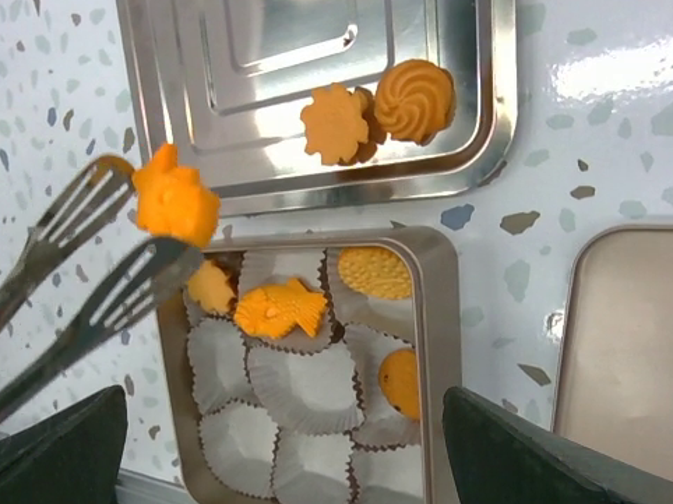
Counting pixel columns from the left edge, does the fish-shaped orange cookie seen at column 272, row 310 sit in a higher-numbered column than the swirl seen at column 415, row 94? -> no
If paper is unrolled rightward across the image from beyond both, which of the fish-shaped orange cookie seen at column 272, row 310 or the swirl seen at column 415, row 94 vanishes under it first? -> the fish-shaped orange cookie
